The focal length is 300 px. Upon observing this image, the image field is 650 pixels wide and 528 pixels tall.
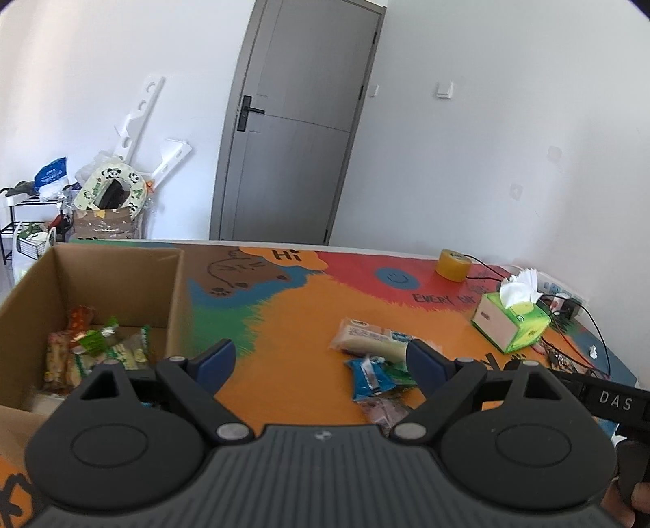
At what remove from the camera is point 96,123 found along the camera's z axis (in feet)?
4.224

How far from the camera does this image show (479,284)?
0.671m

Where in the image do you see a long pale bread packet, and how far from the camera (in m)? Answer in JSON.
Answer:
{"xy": [373, 339], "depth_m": 0.343}

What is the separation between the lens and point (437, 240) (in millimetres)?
1241

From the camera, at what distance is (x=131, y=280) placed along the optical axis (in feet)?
0.865

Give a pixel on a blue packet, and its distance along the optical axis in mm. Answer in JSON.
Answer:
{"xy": [371, 377], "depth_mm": 292}

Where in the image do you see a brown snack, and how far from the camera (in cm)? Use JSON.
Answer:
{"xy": [384, 410], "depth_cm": 25.3}

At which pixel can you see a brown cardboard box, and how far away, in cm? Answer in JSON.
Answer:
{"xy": [122, 275], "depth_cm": 25.9}

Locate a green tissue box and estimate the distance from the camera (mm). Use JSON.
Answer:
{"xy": [512, 325], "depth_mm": 403}

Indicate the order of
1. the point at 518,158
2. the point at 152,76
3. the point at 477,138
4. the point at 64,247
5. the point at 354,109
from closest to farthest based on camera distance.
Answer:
the point at 64,247 < the point at 518,158 < the point at 477,138 < the point at 152,76 < the point at 354,109

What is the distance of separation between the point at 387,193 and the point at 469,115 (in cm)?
65.6

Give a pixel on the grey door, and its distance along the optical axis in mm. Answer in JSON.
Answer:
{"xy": [296, 122], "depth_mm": 1783}

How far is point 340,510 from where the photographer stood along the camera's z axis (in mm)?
38

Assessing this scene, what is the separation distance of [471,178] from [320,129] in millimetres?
1163

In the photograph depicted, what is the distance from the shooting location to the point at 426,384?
11.5 centimetres

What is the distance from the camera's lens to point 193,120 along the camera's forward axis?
154.6 cm

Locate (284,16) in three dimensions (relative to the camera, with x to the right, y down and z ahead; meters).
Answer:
(-0.240, -1.606, 1.385)

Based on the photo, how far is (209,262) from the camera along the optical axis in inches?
18.83

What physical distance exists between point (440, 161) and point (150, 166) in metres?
1.627

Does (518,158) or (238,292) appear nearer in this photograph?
(238,292)

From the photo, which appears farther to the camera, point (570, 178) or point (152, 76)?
point (152, 76)

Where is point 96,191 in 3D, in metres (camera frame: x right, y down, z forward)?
(-1.190, -0.421, 1.223)

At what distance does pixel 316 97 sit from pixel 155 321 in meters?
1.880
